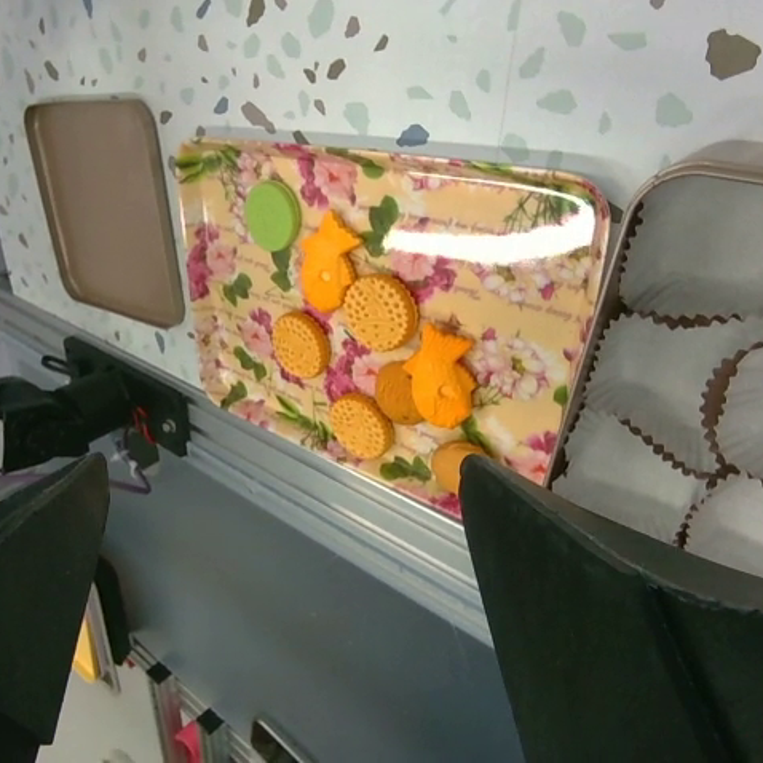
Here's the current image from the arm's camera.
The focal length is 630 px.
To reach the floral tray @ (497,245), the white paper cup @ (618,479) would have to move horizontally in the image, toward the left.
If the white paper cup were picked up and set down at the orange fish-shaped cookie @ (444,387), it would have traveled across the image to the left.
